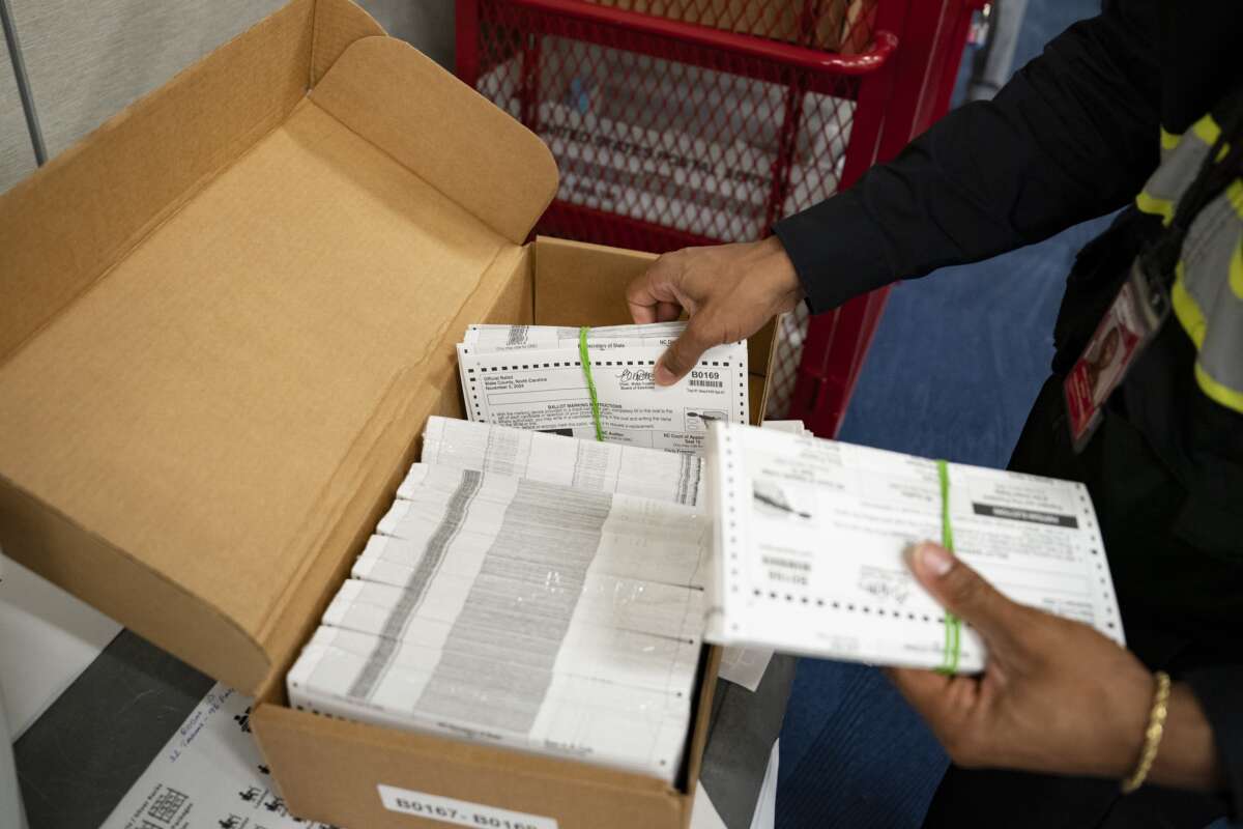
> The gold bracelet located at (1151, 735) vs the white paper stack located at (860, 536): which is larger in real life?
The white paper stack.
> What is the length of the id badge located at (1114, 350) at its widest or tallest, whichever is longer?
108 mm.
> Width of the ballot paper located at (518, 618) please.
220 mm.
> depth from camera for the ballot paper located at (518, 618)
731 mm.
